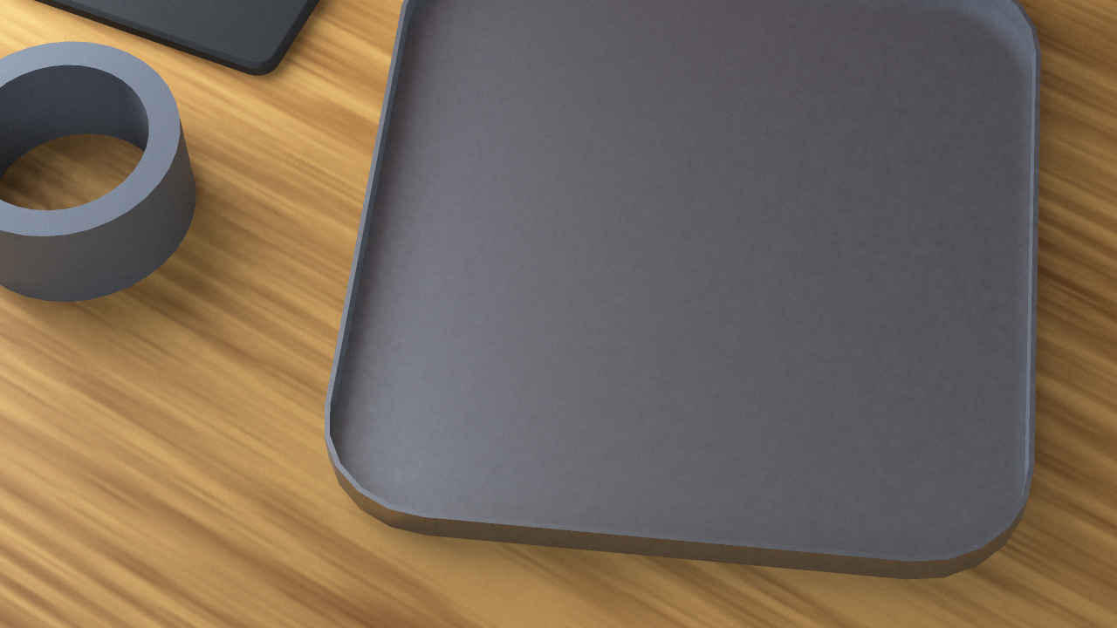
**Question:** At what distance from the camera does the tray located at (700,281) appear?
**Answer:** Close to 108.1 centimetres.

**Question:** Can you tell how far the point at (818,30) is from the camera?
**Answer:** 115.4 centimetres or so.

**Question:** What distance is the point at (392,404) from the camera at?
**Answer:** That's 105.1 centimetres.

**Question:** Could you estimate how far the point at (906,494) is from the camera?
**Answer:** Around 102.3 centimetres.

